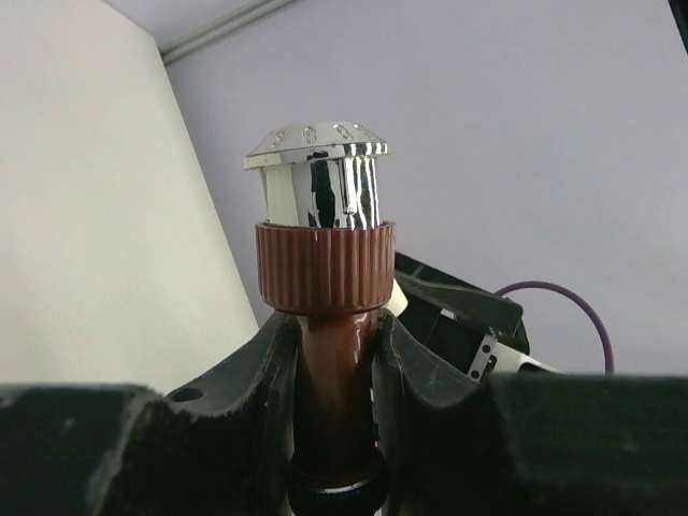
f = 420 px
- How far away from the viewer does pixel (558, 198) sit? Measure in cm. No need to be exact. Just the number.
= 78
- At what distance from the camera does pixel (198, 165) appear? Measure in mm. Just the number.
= 835
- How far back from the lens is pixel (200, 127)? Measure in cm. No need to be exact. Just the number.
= 90
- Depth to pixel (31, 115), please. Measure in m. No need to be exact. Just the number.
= 0.47
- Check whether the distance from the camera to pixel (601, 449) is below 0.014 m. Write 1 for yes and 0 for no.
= 0
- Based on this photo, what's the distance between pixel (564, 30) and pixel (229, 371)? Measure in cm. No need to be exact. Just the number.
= 91
